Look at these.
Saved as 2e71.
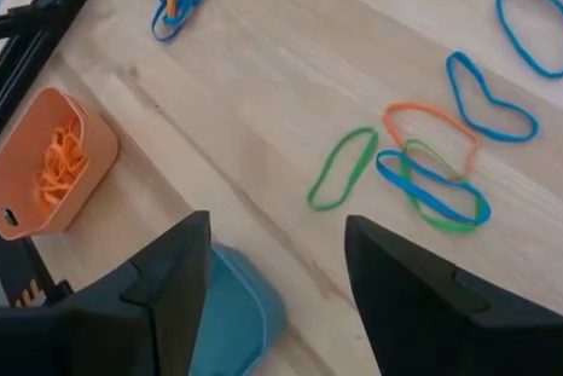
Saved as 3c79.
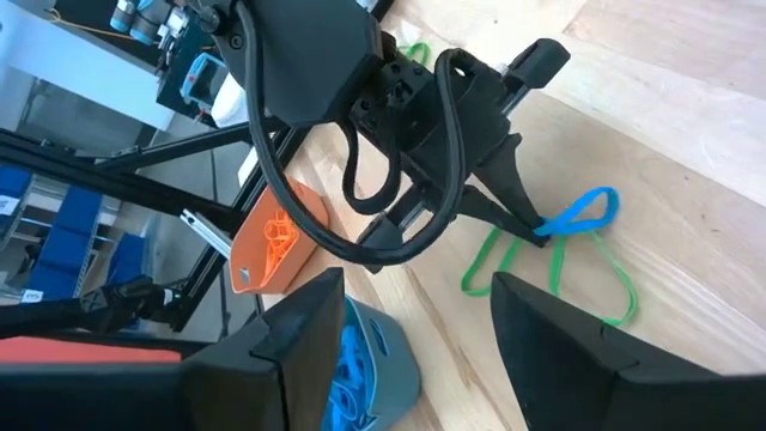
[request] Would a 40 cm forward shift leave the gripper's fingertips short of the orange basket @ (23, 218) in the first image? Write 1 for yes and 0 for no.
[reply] 0
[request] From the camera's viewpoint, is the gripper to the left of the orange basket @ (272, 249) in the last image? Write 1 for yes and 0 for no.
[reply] 0
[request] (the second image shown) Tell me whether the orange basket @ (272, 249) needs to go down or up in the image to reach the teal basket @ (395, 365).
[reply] down
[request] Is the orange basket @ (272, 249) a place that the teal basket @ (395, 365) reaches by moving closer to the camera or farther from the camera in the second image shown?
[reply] farther
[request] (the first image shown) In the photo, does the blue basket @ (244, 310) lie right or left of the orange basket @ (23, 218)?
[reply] right
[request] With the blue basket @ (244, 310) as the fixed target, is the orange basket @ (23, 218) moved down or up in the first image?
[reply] down
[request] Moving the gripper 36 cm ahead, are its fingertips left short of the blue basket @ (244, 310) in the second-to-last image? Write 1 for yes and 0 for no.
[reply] 0
